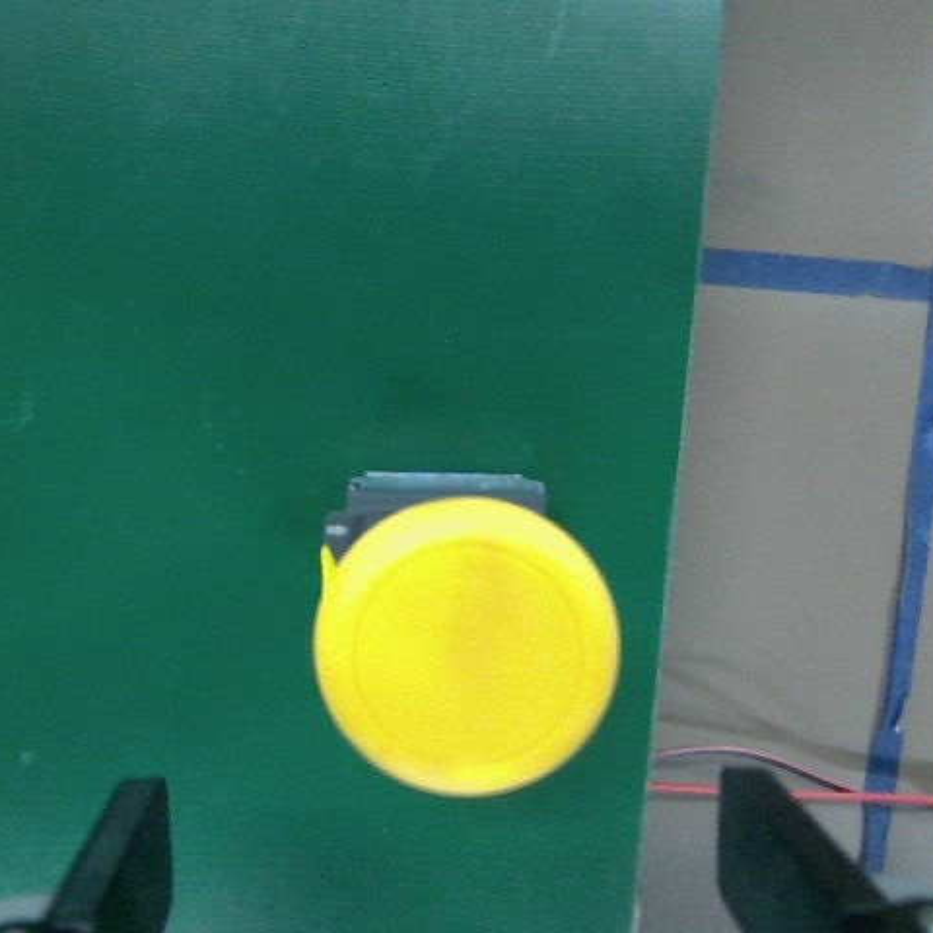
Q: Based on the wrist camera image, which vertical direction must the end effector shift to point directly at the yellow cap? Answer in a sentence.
To line up on the yellow cap, the camera view shows the gripper should go up.
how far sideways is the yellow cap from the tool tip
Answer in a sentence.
To be in line with the yellow cap, the fingertips should slide 0.1 inches right.
